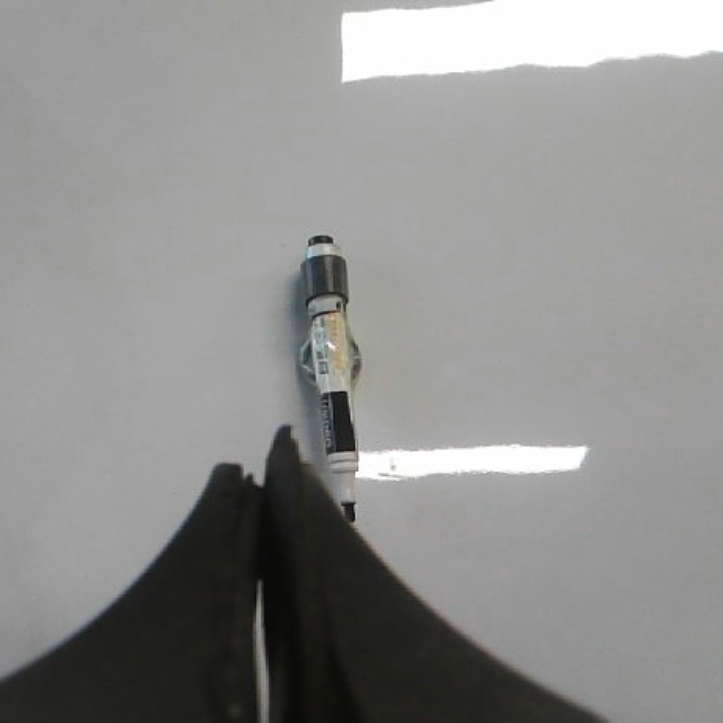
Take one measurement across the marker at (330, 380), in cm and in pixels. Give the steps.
True size ≈ 11.4 cm
Opposite edges: (330, 238), (330, 472)
Size in the image = 472 - 238 = 234 px
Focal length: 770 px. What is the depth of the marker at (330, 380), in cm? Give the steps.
Depth = focal length * true size / size in the image = 770 * 11.4 / 234 = 37.5 cm
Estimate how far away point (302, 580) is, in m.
0.086
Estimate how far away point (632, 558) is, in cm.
36.2
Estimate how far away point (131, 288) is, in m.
0.398
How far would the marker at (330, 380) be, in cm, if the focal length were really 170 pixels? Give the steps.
Depth = focal length * true size / size in the image = 170 * 11.4 / 234 = 8.3 cm
